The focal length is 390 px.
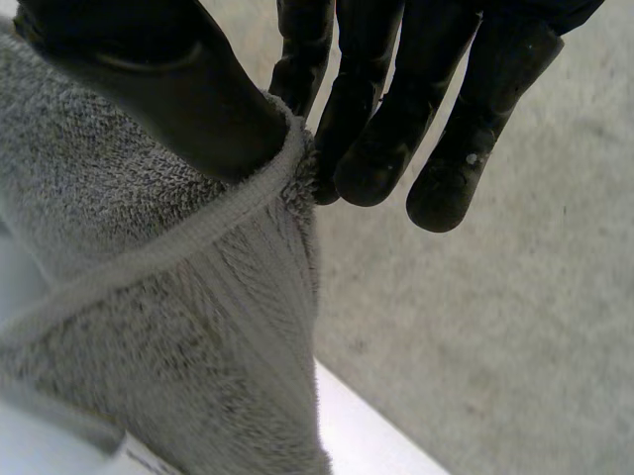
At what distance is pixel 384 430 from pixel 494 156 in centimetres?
47.6

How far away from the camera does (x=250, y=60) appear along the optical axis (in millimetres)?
785

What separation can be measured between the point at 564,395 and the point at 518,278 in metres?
0.18

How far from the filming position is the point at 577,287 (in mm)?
569

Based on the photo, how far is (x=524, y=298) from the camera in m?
0.59

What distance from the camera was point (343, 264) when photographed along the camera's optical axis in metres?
0.70

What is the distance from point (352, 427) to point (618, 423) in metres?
0.38

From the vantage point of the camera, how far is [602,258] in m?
0.56

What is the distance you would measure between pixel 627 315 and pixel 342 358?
0.43 metres

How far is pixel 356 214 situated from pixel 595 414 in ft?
1.53

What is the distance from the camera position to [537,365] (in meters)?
0.59

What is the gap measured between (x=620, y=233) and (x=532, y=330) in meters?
0.18

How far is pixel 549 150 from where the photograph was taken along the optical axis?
0.59 meters

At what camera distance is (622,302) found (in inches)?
21.56

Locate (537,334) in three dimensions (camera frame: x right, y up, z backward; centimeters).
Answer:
(33.9, -15.3, -58.7)

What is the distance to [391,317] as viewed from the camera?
0.67m

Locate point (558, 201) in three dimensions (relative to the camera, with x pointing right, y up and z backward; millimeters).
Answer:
(367, 49, -580)

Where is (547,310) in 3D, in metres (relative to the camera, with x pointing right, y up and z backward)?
(0.352, -0.114, -0.582)
